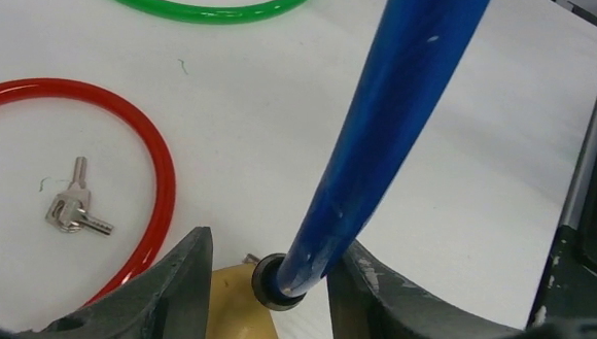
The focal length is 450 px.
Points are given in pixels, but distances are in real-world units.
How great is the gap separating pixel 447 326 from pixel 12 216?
0.268m

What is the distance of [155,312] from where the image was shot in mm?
78

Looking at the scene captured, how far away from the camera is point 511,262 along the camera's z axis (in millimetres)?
325

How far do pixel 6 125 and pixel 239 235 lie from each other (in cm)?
17.1

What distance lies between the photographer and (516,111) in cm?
40.9

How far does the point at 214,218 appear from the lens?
0.286m

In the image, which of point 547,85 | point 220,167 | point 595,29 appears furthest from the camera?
point 595,29

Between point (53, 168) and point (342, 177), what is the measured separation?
25.5cm

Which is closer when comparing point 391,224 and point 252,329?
point 252,329

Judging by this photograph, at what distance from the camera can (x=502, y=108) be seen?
1.336ft

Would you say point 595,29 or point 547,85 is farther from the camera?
point 595,29

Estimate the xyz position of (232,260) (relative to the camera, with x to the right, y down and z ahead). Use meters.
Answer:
(-0.042, 0.057, 0.275)

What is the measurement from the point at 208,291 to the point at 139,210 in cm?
16.4

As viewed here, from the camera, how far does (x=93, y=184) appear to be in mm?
277

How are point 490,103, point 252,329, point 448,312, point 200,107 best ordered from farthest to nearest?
point 490,103, point 200,107, point 252,329, point 448,312

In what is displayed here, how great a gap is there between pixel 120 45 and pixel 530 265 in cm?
34.8

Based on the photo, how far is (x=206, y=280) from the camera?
12.5 cm

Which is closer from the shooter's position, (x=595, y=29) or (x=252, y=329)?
(x=252, y=329)

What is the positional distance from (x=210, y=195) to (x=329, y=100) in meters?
0.130

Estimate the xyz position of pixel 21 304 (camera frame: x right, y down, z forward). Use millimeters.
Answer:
(-152, 74, 232)

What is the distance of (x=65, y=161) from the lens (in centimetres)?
28.1

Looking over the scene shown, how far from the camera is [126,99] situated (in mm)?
316

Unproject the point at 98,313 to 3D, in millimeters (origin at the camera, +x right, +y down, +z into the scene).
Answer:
(-36, 26, 77)
